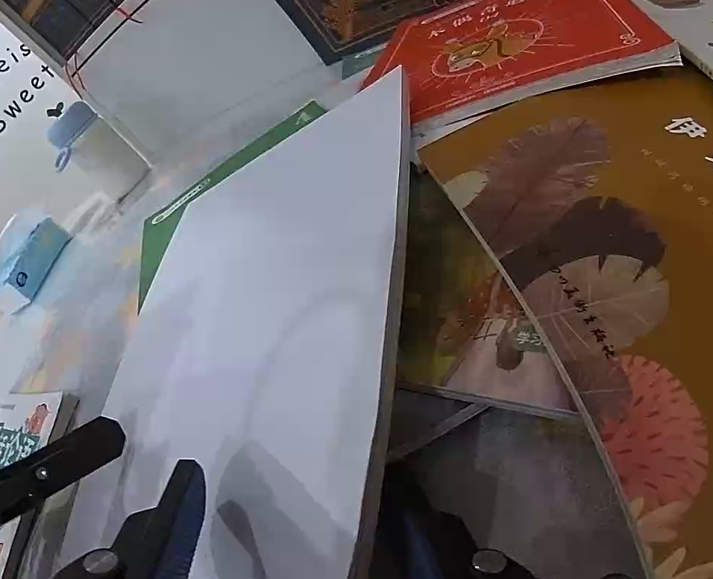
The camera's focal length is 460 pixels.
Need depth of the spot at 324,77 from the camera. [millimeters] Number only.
397
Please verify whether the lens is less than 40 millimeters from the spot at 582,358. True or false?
false
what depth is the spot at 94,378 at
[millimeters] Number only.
242
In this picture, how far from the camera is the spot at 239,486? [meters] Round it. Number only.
0.11
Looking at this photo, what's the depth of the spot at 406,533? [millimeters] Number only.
85
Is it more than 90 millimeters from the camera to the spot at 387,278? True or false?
true
